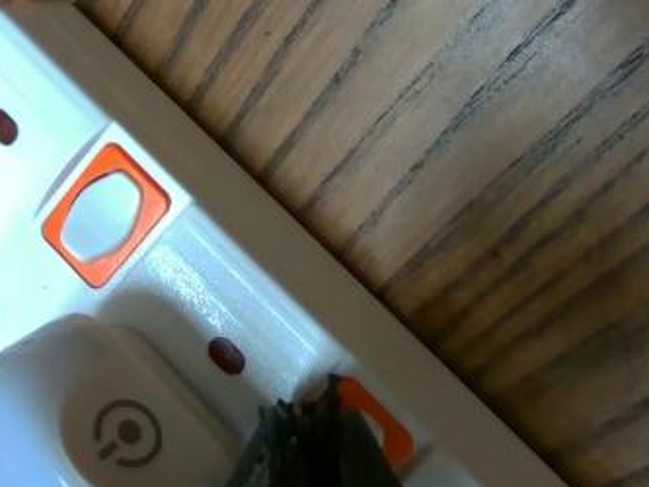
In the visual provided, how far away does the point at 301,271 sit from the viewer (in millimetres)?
107

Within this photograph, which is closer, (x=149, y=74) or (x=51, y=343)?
(x=51, y=343)

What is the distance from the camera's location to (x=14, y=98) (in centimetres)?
10.5

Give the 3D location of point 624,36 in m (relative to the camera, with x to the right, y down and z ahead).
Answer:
(0.041, -0.028, 0.084)

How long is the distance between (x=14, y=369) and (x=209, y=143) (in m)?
0.050

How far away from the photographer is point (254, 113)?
4.43 inches

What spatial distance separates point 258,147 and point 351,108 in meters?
0.020

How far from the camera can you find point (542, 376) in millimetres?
107

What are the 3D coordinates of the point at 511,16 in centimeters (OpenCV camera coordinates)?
(2.7, -3.3, 8.9)

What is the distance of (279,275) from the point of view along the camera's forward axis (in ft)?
0.338

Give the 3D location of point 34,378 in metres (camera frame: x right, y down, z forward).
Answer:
(-0.038, 0.018, 0.085)

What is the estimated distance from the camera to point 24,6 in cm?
11.0

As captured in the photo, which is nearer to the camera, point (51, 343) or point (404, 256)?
point (51, 343)

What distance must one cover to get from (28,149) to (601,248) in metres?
0.094

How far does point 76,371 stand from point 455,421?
5.9 centimetres

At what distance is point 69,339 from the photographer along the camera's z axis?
9.1 cm

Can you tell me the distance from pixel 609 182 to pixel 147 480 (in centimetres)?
7.6

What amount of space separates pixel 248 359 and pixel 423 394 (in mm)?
29

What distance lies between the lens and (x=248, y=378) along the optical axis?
0.340 feet

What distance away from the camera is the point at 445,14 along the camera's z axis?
0.304ft
